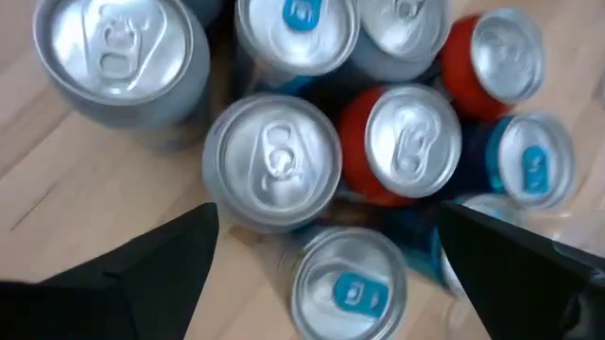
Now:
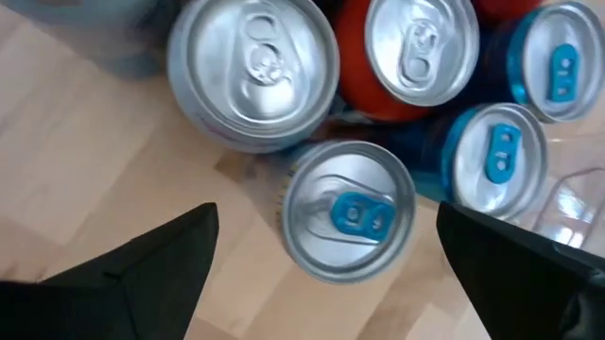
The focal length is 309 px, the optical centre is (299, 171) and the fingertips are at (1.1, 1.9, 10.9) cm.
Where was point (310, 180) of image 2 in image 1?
[316, 262]
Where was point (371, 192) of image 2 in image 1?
[368, 274]
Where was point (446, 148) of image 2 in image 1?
[436, 233]
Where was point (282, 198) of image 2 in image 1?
[291, 278]
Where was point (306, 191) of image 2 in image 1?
[313, 272]
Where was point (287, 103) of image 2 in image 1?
[297, 195]
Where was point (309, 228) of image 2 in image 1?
[314, 305]
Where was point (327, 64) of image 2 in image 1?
[332, 164]
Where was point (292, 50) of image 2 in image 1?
[304, 152]
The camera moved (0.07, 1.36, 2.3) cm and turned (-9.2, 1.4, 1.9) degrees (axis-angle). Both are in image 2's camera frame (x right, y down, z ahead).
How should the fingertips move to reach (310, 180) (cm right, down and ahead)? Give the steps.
In image 1: (316, 262)
Lens distortion: small
Corrected for the turn = (316, 262) rotated by (9.2, -1.4, -1.9) degrees = (310, 210)
Disparity in y = 210 - 180 = 30 px
Pixels from centre = 210 - 171 = 39 px
Depth = (focal length · move down - pixels from centre · move ahead) / disparity = (309 · 1.36 - 39 · 2.3) / 30 = (420.24 - 89.7) / 30 = 330.54 / 30 = 11.0 cm
Right of the camera = (x - centre x) · depth / focal length = (310 - 299) · 11.0 / 309 = 0.4 cm
Down from the camera = (y - centre y) · depth / focal length = (180 - 171) · 11.0 / 309 = 0.3 cm
Offset = (right, down, depth) - fingertips = (0.4, 0.3, 11.0) - (1.1, 1.9, 10.9) = (-0.7, -1.6, 0.1) cm
Would the fingertips close on that exact spot? maybe
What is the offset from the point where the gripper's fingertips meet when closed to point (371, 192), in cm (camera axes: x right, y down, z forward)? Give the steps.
In image 1: (368, 274)
Lens distortion: small
Corrected for the turn = (368, 274) rotated by (9.2, -1.4, -1.9) degrees = (360, 219)
Disparity in y = 219 - 192 = 27 px
Pixels from centre = 219 - 171 = 48 px
Depth = (focal length · move down - pixels from centre · move ahead) / disparity = (309 · 1.36 - 48 · 2.3) / 27 = (420.24 - 110.4) / 27 = 309.84 / 27 = 11.5 cm
Right of the camera = (x - centre x) · depth / focal length = (371 - 299) · 11.5 / 309 = 2.7 cm
Down from the camera = (y - centre y) · depth / focal length = (192 - 171) · 11.5 / 309 = 0.8 cm
Offset = (right, down, depth) - fingertips = (2.7, 0.8, 11.5) - (1.1, 1.9, 10.9) = (1.6, -1.1, 0.6) cm
Would the fingertips close on that exact spot? maybe
